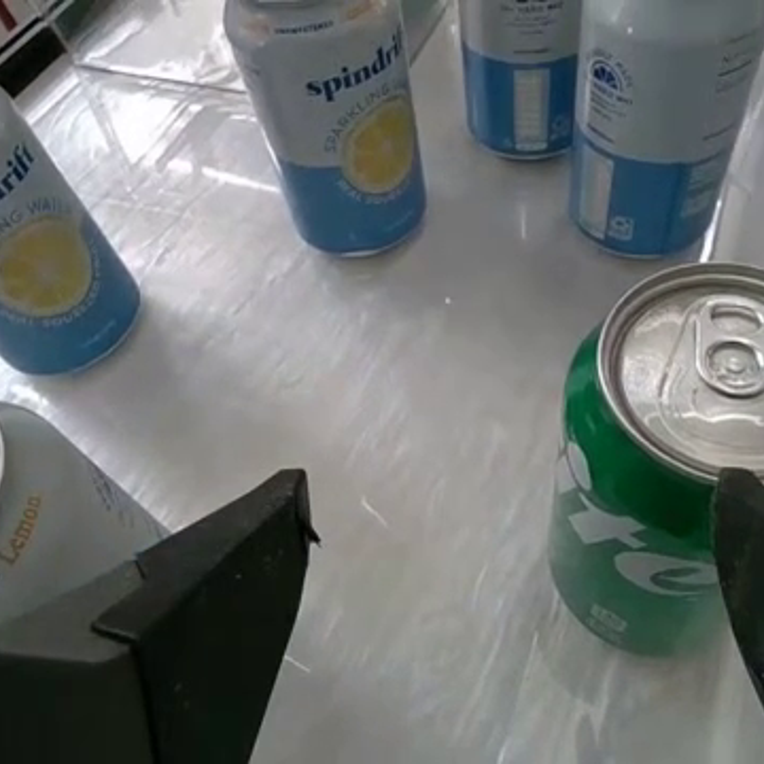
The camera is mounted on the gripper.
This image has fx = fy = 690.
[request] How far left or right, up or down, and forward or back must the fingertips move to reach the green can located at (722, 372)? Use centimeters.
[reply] right 4.5 cm; up 1.1 cm; forward 3.6 cm
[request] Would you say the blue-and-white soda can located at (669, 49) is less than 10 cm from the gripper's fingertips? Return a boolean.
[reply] false
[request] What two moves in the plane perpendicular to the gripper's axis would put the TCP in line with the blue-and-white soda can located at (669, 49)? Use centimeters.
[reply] right 6.2 cm; up 8.4 cm
